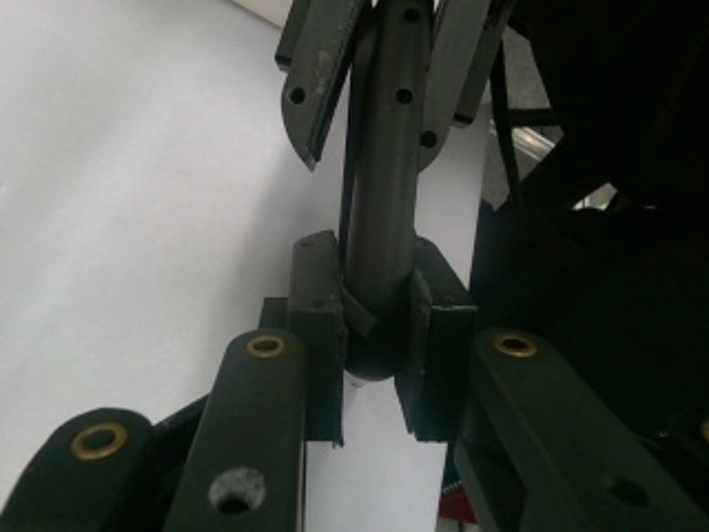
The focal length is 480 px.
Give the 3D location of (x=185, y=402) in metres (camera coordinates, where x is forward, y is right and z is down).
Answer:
(0.206, -0.075, 0.060)

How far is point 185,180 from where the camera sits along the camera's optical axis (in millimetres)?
238

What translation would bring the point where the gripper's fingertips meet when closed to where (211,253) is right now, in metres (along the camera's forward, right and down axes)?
(0.121, -0.070, -0.008)

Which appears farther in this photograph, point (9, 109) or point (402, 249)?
point (9, 109)

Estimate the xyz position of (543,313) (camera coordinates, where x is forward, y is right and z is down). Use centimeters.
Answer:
(31.1, 11.7, 3.0)

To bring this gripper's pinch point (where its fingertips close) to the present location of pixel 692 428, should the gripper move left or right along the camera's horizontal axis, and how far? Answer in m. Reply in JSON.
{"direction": "right", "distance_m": 0.042}

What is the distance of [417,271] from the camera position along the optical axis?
3.58 inches

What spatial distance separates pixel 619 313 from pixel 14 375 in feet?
1.01

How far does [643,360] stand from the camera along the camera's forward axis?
27.6 cm

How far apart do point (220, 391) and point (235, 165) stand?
21.1cm

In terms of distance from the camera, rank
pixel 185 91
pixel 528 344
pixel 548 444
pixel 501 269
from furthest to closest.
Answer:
pixel 501 269
pixel 185 91
pixel 528 344
pixel 548 444

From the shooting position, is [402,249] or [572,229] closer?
[402,249]

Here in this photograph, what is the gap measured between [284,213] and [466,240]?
12.3 cm

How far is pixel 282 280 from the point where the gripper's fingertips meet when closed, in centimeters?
14.0

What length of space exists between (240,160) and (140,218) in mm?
63

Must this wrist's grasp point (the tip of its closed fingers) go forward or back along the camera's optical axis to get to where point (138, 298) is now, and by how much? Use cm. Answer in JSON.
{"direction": "forward", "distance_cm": 9.8}

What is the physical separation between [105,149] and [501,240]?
25.5 centimetres

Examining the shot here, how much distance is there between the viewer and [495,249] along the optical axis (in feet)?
1.11

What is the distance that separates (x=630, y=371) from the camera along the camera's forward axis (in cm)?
27.7

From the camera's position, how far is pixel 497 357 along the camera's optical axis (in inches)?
2.85

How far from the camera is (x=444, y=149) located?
1.090ft

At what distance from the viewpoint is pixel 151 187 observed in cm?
22.9

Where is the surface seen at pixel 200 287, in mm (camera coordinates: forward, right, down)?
(225, -74, 10)

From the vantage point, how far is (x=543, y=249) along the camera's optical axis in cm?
32.8

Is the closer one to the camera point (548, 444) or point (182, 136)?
point (548, 444)

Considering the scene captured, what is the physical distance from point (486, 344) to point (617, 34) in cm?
22.6

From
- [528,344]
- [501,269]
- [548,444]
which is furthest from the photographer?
[501,269]
